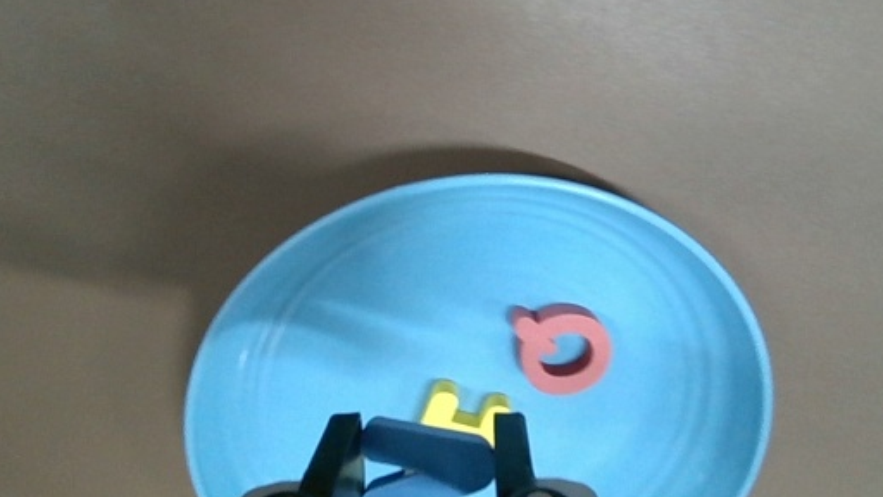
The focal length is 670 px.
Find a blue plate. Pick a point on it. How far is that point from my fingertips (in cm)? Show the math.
Where the fingertips would meet: pixel (427, 446), depth ≈ 16.4 cm
Blue plate: pixel (388, 299), depth ≈ 22.4 cm
Ahead = object depth - fingertip depth = 22.4 - 16.4 = 6.0 cm
Right of the fingertips ≈ -1.7 cm
Down from the fingertips ≈ -2.7 cm
Total distance = sqrt(ahead^2 + right^2 + down^2) = sqrt(6.0^2 + (-1.7)^2 + (-2.7)^2) = 6.8 cm
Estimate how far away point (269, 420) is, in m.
0.236
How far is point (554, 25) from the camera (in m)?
0.200
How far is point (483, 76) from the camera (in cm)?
20.4
